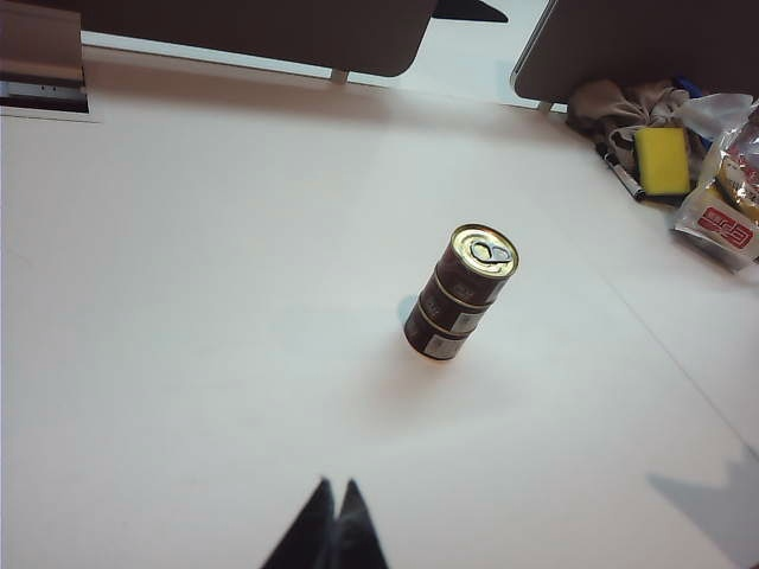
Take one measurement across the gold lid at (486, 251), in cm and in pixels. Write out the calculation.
Real size: about 5.2 cm
Endpoints: (454, 230), (513, 270)
Size in the image = sqrt((513 - 454)^2 + (270 - 230)^2) = 71 px
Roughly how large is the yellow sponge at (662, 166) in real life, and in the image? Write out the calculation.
Real size: about 10.3 cm
Endpoints: (659, 128), (665, 194)
Size in the image = sqrt((665 - 659)^2 + (194 - 128)^2) = 66 px
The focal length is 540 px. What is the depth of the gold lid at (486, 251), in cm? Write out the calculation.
Distance from the camera = focal length * real size / size in the image = 540 * 5.2 / 71 = 39.5 cm
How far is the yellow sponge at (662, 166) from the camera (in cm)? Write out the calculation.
Distance from the camera = focal length * real size / size in the image = 540 * 10.3 / 66 = 84.3 cm
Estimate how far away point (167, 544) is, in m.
0.289
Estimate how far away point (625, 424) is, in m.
0.474
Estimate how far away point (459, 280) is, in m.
0.392
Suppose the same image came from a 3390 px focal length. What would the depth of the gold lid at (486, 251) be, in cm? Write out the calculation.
Distance from the camera = focal length * real size / size in the image = 3390 * 5.2 / 71 = 248.3 cm
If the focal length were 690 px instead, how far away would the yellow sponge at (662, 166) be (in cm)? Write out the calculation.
Distance from the camera = focal length * real size / size in the image = 690 * 10.3 / 66 = 107.7 cm
